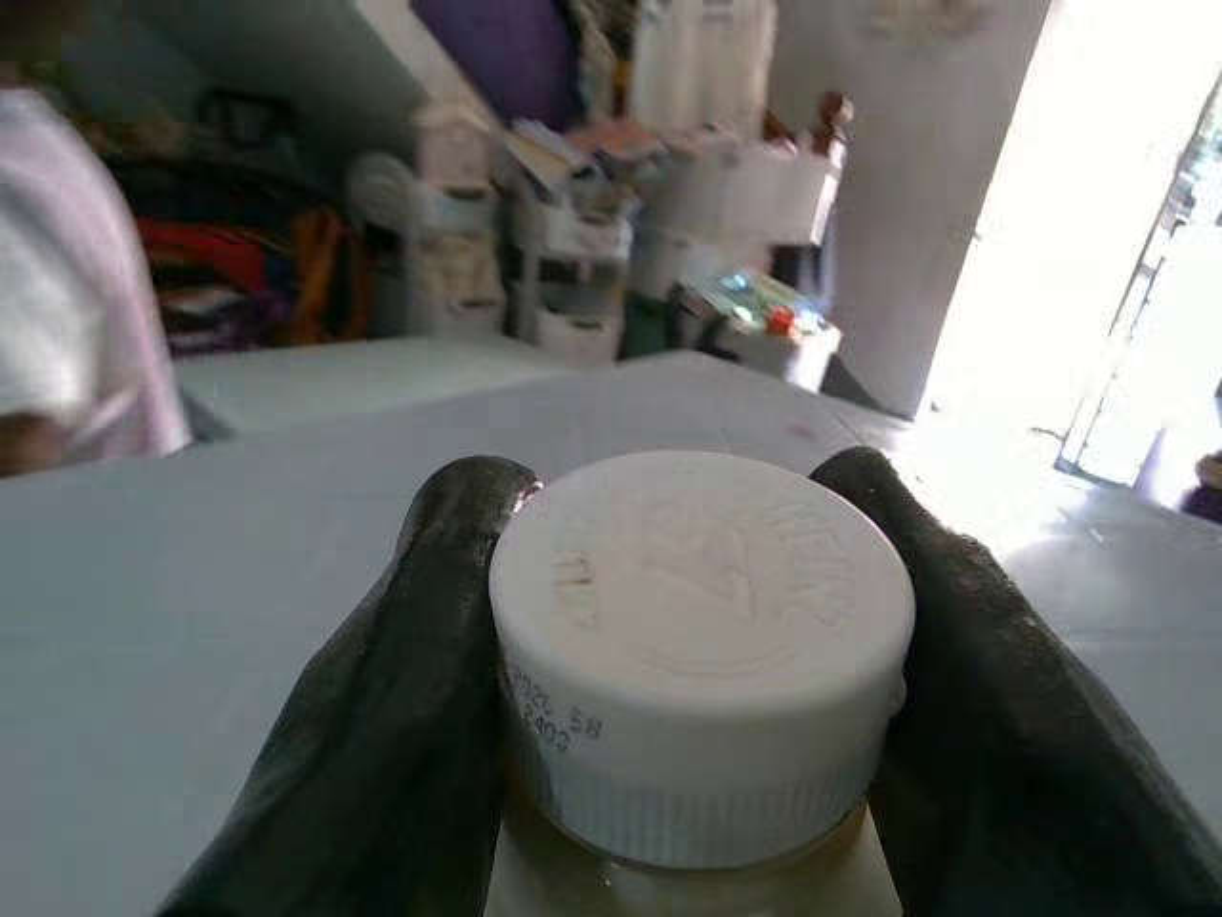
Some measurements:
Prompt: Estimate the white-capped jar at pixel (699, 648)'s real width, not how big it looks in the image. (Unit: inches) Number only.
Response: 1.2

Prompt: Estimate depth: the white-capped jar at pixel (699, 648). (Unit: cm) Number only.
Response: 5.9

